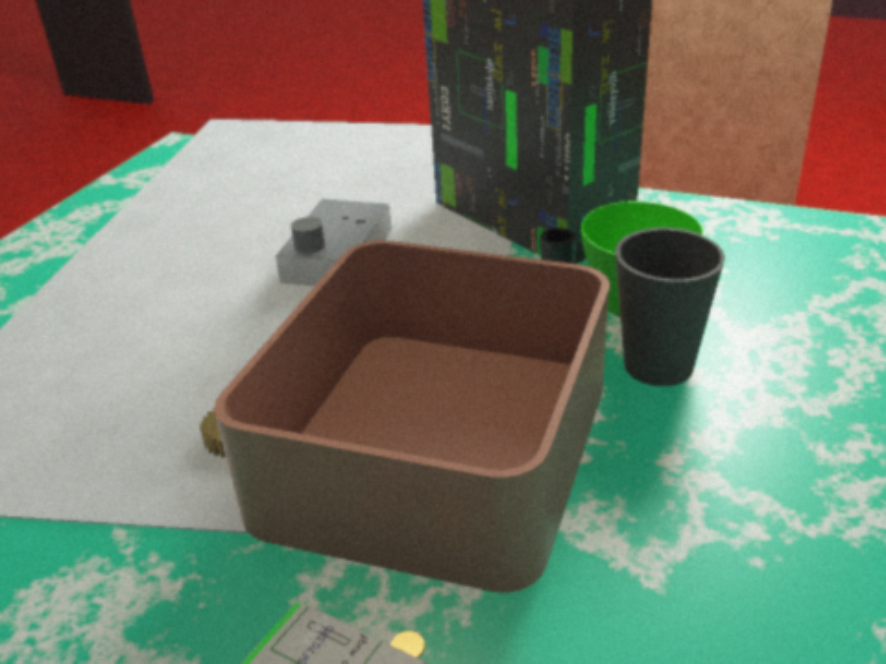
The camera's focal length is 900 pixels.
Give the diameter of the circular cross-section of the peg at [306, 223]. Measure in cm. 2.7
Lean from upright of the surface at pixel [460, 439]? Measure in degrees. 90
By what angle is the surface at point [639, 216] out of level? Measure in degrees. 80
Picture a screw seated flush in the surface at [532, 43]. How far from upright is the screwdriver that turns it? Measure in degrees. 90
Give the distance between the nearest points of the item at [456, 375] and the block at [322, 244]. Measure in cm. 8.3
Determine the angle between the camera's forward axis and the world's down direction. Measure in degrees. 56
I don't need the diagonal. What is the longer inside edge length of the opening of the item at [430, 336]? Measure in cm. 21.1
